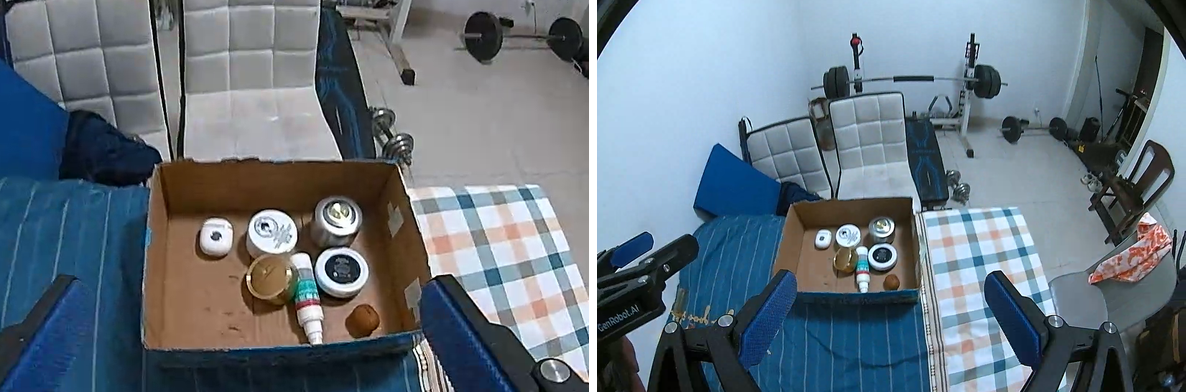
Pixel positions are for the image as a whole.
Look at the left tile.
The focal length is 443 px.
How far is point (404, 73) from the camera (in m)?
2.079
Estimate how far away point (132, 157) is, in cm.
105.7
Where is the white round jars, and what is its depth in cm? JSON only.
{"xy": [273, 231], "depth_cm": 59.7}
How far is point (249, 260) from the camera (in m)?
0.603
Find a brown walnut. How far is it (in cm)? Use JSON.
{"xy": [362, 320], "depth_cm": 52.8}
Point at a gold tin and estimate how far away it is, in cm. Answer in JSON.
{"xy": [270, 280], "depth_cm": 54.9}
